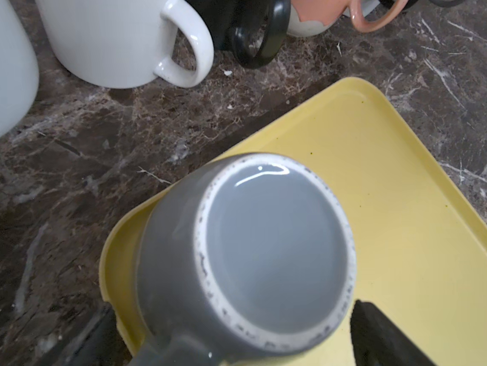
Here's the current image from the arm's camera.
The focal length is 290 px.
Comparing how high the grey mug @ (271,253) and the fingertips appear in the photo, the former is higher.
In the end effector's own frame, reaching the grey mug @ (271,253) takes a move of 1.2 cm to the right, 2.6 cm up and 0.2 cm forward.
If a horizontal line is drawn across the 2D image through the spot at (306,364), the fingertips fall above it.
